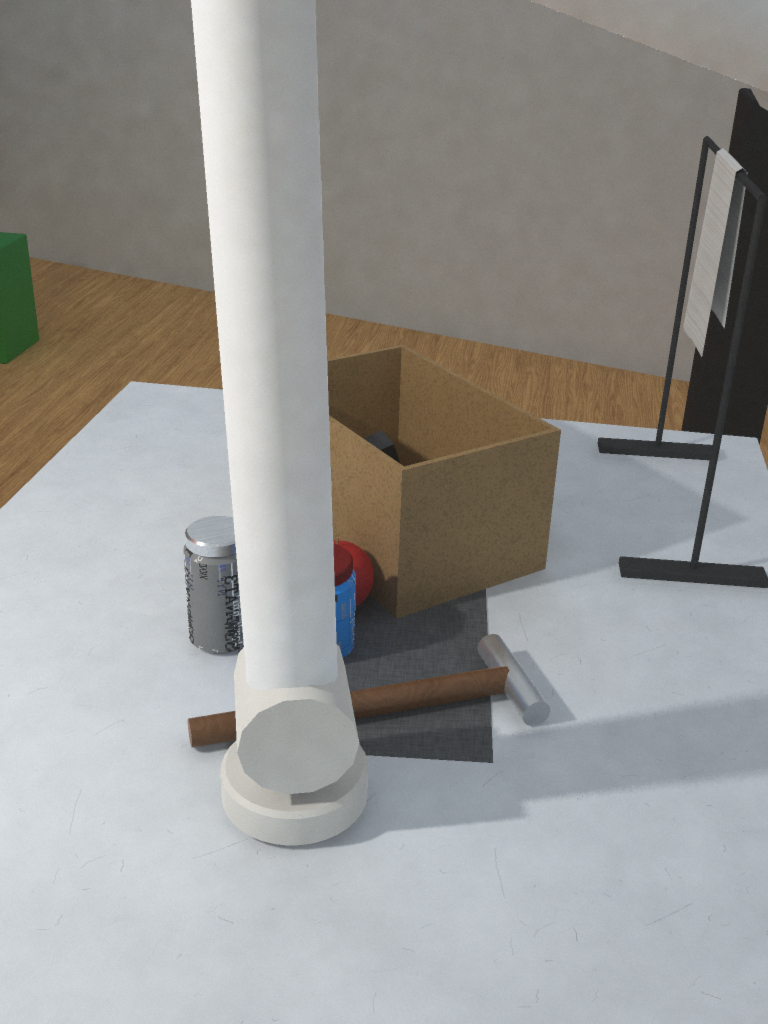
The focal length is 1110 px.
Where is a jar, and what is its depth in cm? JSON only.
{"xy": [213, 585], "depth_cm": 103.5}
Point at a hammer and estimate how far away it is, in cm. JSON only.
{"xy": [419, 694], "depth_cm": 99.6}
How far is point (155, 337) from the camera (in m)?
3.88
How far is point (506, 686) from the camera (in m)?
1.02
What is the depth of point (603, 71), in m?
3.37
